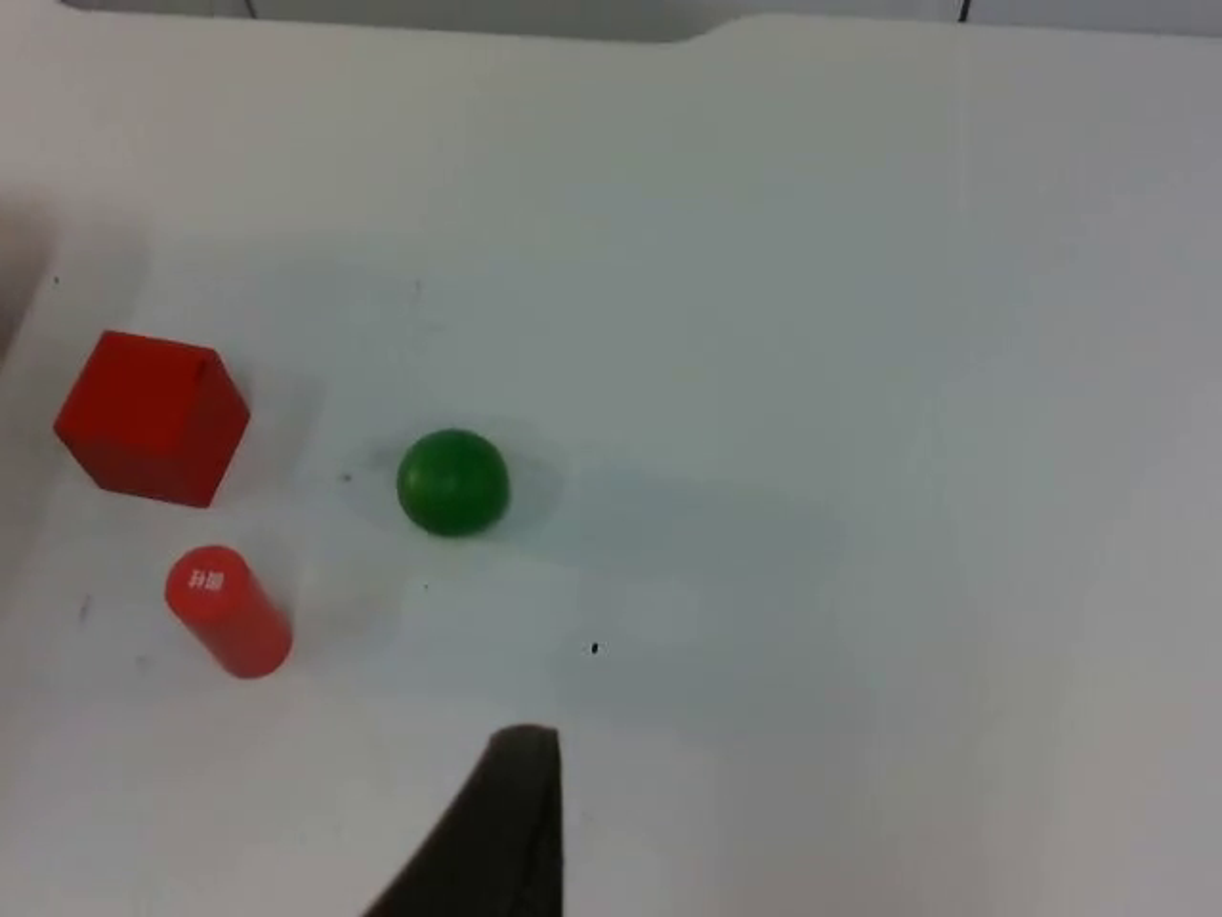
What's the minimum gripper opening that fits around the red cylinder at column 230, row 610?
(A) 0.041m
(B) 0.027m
B
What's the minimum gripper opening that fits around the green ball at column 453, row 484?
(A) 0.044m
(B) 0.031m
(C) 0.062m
A
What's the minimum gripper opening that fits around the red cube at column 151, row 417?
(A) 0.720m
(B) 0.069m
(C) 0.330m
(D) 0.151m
B
